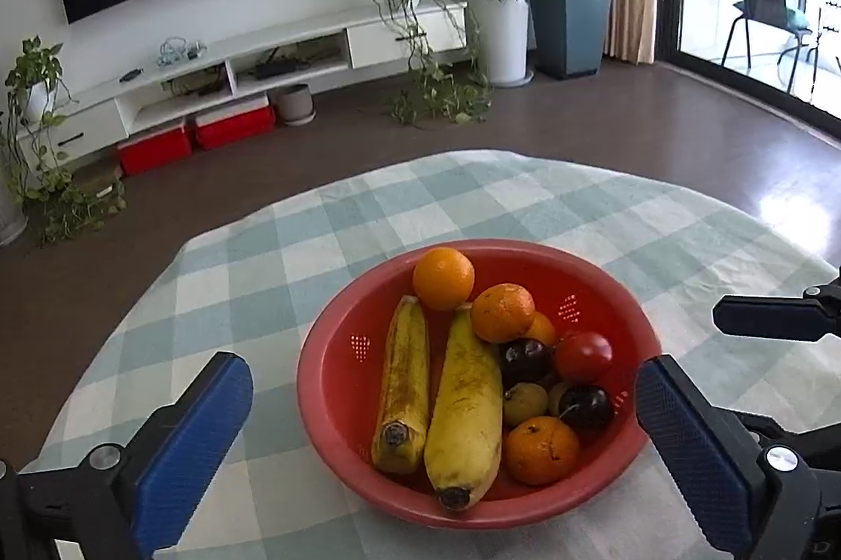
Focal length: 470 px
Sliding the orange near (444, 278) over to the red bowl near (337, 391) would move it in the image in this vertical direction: down.
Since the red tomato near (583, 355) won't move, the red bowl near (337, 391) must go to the right in the image to meet it.
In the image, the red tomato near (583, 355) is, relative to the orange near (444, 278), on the right.
